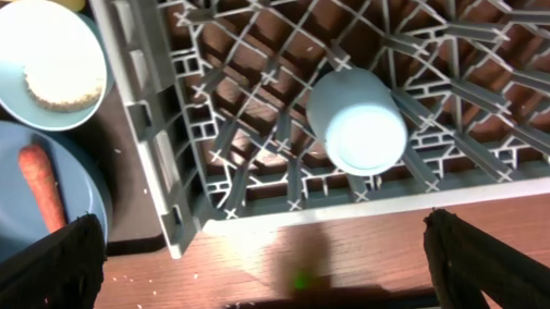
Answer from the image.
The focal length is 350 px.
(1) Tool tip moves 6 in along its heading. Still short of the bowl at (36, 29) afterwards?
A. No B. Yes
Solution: B.
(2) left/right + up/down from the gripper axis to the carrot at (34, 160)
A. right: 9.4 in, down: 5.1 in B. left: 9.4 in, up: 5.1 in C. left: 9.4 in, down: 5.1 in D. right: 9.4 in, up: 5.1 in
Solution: C.
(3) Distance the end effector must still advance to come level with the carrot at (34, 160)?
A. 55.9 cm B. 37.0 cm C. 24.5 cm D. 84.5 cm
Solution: C.
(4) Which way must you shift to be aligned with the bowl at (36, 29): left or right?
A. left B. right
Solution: A.
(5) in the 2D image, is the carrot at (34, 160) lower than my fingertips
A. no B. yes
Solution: A.
